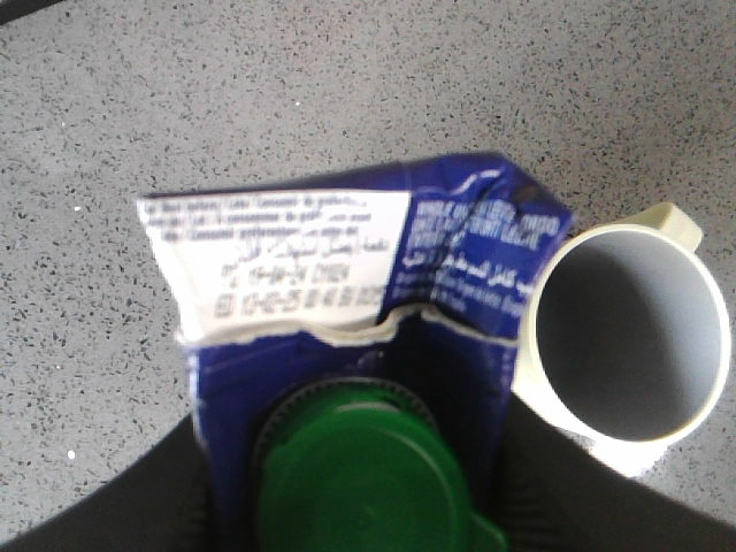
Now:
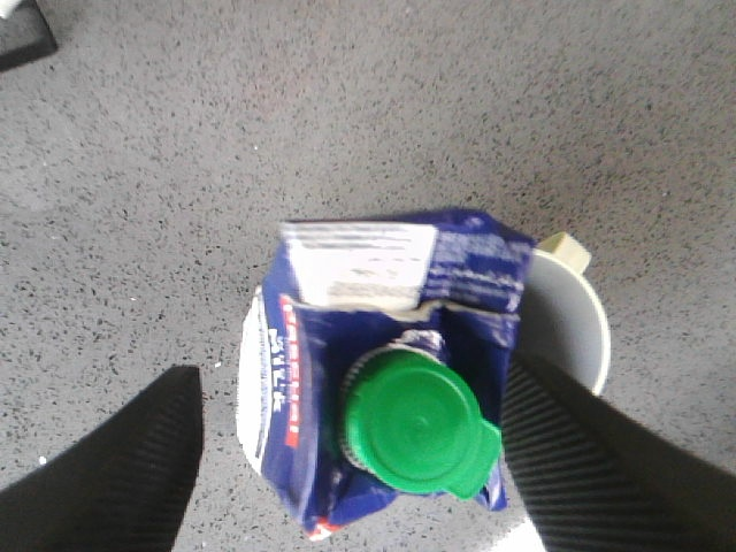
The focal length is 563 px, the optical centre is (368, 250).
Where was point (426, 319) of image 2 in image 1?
moved
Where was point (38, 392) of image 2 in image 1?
[64, 380]
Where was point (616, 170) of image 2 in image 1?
[712, 125]
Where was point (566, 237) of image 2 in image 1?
[674, 208]
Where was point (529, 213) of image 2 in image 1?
[611, 176]
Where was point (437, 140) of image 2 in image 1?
[505, 92]
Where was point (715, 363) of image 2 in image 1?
out of view
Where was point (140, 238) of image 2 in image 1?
hidden
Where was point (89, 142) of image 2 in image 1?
[111, 98]
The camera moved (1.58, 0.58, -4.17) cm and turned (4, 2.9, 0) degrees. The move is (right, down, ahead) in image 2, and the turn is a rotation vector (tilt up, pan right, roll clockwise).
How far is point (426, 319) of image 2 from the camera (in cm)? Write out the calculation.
In image 1: it moved, so can't triangulate
Depth by eye: about 15.0 cm
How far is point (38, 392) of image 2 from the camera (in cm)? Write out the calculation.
In image 1: (64, 380)
Lens distortion: small
Without the rotation = (64, 380) rotated by (-4, -2.9, 0) degrees = (20, 427)
Shift in y = 427 - 392 = 35 px
Pixels from centre = 427 - 250 = 177 px
Depth = (focal length * move down - pixels from centre * move ahead) / shift = (563 * 0.58 - 177 * (-4.17)) / 35 = (326.54 - (-738.09)) / 35 = 1064.63 / 35 = 30.4 cm
